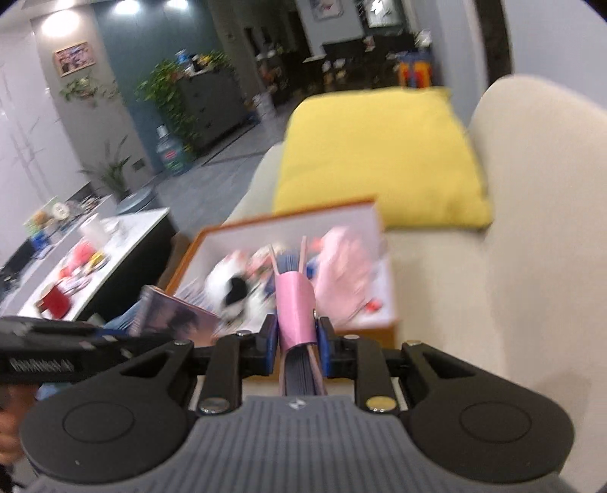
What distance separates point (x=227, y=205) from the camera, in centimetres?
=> around 189.3cm
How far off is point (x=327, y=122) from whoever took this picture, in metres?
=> around 0.576m
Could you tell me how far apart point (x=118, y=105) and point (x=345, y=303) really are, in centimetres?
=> around 311.9cm
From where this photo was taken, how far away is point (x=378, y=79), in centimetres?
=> around 244.8cm
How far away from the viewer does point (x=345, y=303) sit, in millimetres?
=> around 364mm
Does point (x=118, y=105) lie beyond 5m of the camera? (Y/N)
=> N
